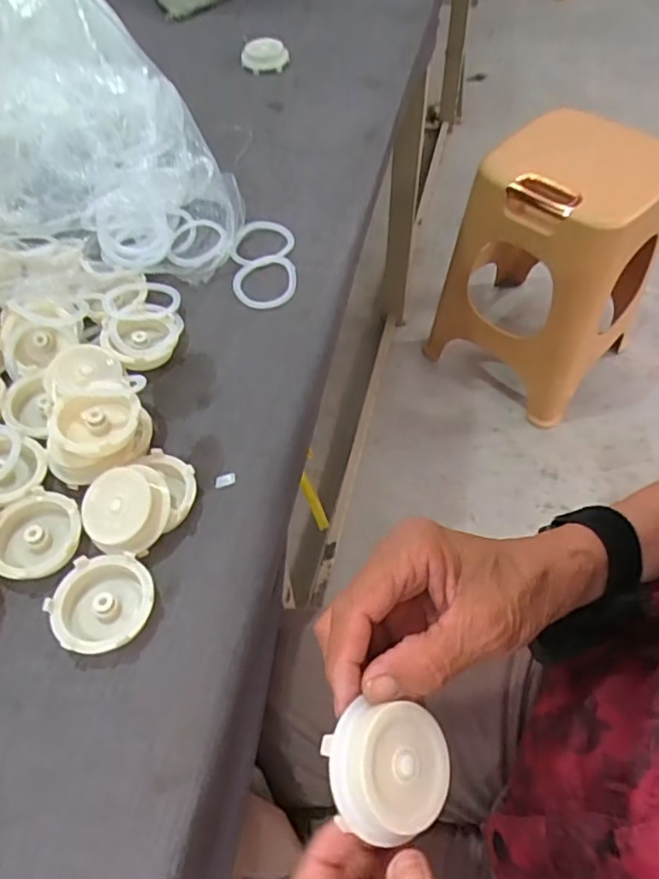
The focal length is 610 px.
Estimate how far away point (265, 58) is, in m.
0.751
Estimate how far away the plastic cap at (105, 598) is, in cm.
35.8
